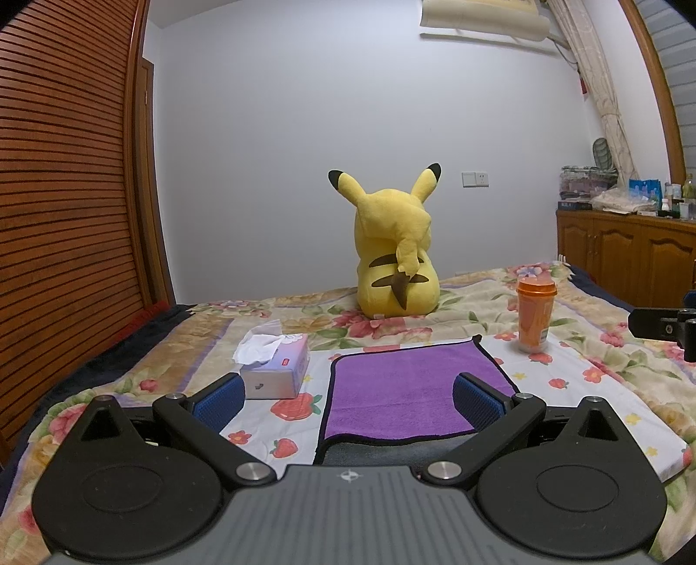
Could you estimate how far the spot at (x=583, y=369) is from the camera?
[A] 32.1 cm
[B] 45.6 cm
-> B
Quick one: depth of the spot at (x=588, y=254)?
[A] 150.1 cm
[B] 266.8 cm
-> A
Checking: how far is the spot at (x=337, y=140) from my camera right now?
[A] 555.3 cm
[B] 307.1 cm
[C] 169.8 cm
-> C
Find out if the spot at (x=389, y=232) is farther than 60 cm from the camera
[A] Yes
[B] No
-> A
